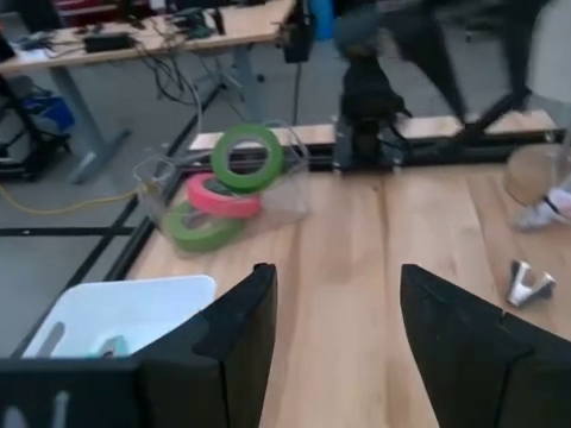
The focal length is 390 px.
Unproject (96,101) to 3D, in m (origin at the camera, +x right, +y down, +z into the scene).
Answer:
(-1.795, -1.074, 3.766)

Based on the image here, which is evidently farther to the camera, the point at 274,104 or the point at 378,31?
the point at 274,104

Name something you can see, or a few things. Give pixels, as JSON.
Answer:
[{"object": "clear bin", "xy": [286, 192]}]

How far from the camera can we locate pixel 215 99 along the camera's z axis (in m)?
3.362

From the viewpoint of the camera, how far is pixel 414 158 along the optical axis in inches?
26.62

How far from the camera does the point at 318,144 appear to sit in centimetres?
77.0

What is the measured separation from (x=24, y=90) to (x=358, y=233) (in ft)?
10.345

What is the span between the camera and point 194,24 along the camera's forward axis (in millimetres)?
2004

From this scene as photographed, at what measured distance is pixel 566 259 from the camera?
0.474m

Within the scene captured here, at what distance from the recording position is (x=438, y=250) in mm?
528

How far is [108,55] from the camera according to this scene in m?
1.991

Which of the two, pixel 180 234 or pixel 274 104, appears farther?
pixel 274 104

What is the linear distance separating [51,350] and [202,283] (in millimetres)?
188

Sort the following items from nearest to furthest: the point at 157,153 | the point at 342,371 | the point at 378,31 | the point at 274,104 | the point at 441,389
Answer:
the point at 441,389
the point at 378,31
the point at 342,371
the point at 157,153
the point at 274,104

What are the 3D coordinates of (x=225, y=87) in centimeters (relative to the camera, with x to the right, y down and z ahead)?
(-52.9, -112.5, 345.6)

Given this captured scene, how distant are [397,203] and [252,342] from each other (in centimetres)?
57.5

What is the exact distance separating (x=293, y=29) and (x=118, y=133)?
5.700 feet

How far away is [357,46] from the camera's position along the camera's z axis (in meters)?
0.265
